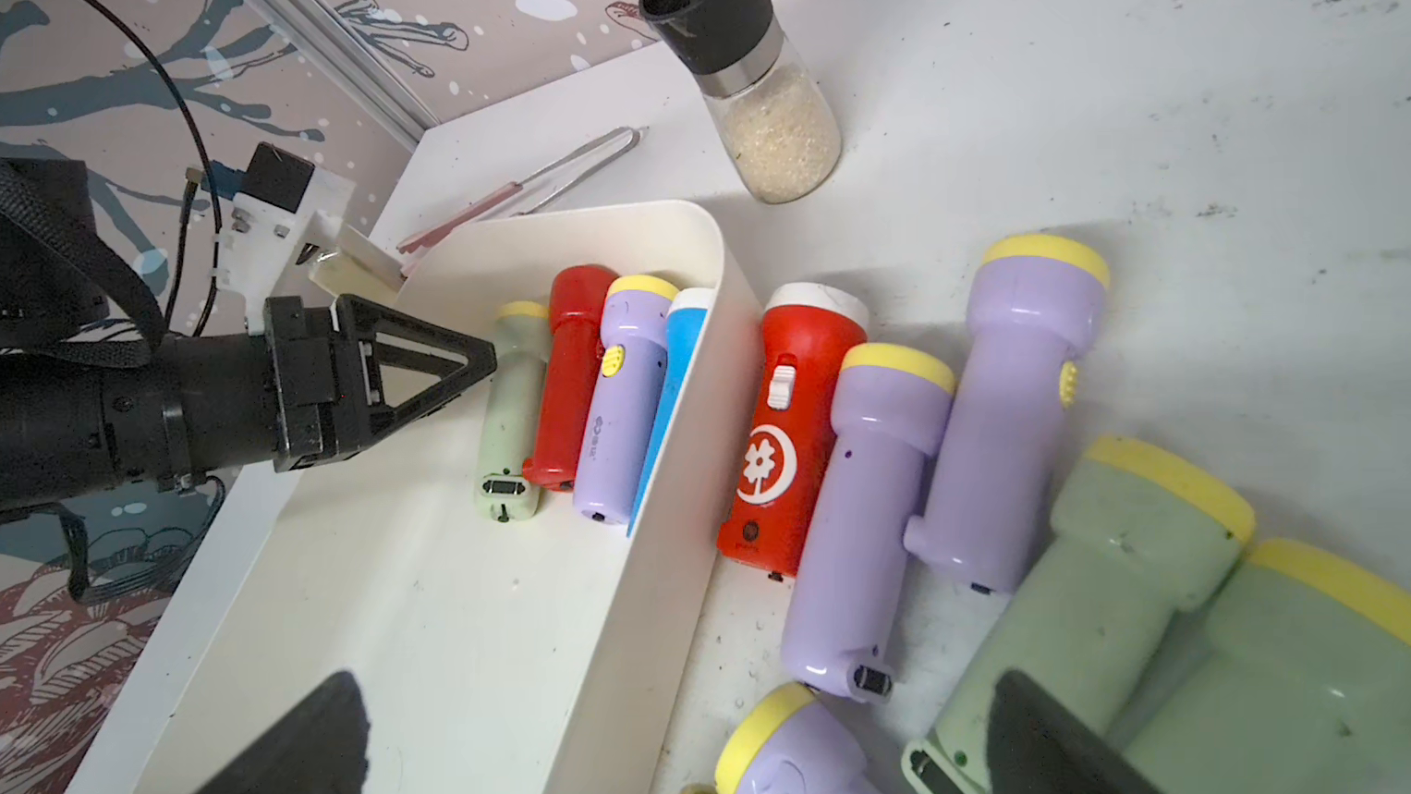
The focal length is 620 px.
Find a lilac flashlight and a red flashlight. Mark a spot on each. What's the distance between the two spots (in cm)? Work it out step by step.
Lilac flashlight: at (1036, 302), depth ≈ 22.5 cm
Red flashlight: at (814, 322), depth ≈ 27.0 cm
Gap in the image plane ≈ 7.0 cm
Depth gap = 27.0 − 22.5 = 4.5 cm
Straight-line distance = √(gap in the image plane² + depth gap²) = √(7.0² + 4.5²) = 8.3 cm
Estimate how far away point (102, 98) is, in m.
0.563
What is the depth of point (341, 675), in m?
0.092
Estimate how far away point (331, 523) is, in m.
0.373
